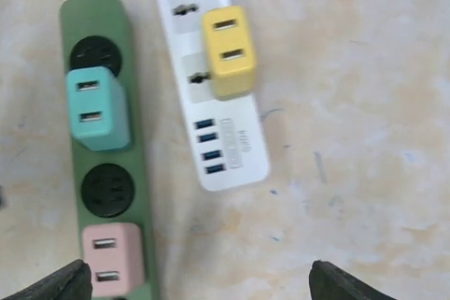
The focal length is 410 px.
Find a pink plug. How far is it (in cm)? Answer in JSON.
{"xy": [112, 257], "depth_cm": 22.2}
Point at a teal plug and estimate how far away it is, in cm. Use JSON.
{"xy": [96, 108], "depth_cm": 22.7}
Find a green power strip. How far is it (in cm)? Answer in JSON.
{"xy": [145, 218], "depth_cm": 27.1}
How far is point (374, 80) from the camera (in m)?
0.302
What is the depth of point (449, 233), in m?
0.294
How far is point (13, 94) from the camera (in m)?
0.307
